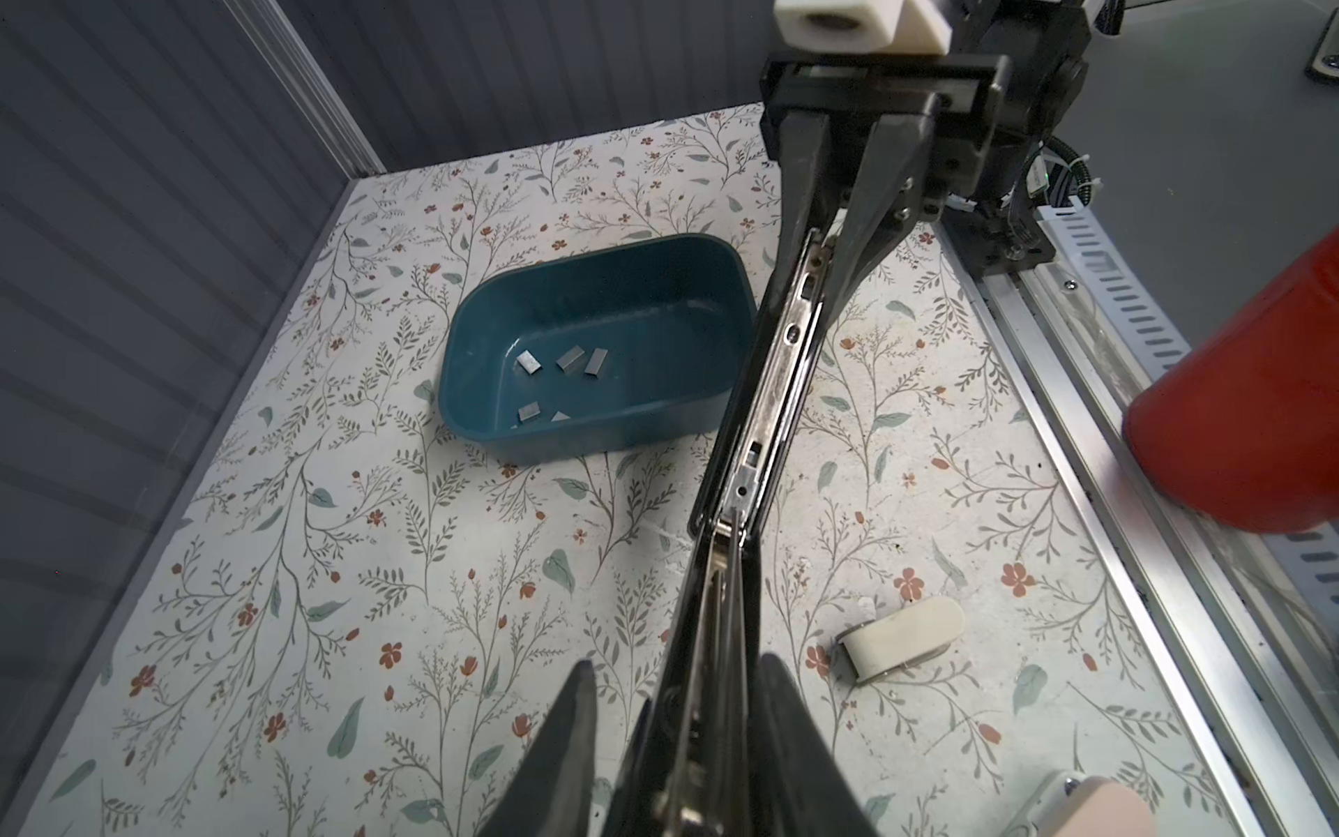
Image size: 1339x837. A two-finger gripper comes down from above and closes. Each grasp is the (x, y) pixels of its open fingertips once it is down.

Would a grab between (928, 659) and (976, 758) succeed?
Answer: No

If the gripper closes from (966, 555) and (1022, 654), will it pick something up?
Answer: No

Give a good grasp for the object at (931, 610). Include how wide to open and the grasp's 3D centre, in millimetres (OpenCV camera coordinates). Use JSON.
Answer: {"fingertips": [[875, 601], [914, 688]], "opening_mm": 45, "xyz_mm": [130, 123, 275]}

